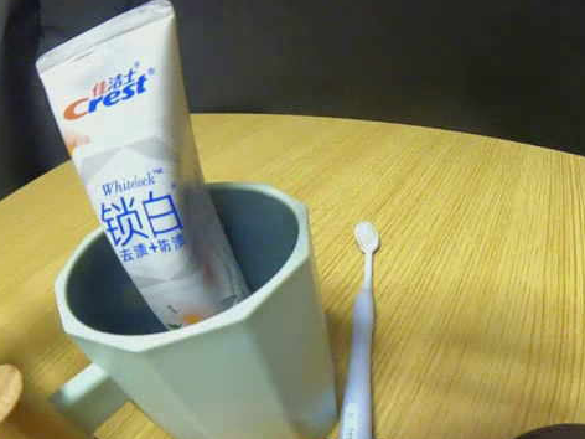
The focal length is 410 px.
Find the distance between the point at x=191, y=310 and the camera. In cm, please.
About 12.5 cm.
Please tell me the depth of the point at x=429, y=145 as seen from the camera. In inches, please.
About 15.4 in.
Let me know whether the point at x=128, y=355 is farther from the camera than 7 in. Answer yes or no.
No.
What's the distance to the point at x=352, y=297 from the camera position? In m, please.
About 0.211 m.
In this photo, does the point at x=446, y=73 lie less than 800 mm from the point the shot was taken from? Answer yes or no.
Yes.
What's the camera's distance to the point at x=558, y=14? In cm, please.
About 26.1 cm.
